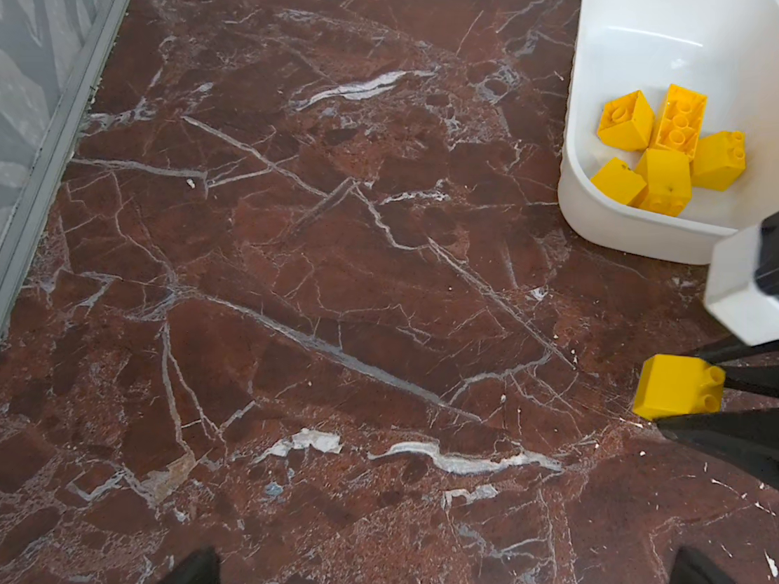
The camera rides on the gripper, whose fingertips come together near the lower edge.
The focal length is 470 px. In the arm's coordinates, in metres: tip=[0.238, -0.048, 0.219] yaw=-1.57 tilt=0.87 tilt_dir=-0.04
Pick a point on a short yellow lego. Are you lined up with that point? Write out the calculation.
Short yellow lego: at (720, 158)
Going straight down, the gripper lands at: (422, 543)
Offset right in the image ≈ 0.227 m
Offset up in the image ≈ 0.254 m
Image right, in the arm's axes = (cos(yaw), sin(yaw)) = (cos(-1.57), sin(-1.57)) = (0.001, -1.000)
Image up, in the arm's axes = (-sin(yaw), cos(yaw)) = (1.000, 0.001)
Move = offset right × image right + offset up × image up = 0.227 × (0.001, -1.000) + 0.254 × (1.000, 0.001) = (0.254, -0.227) m
Target = tip + move = (0.238, -0.048) + (0.254, -0.227) = (0.492, -0.275) m
Length of the move = √(0.254² + (-0.227)²) = 0.341 m
Lined up (within 0.02 m)? 0.341 ≥ 0.02, so no
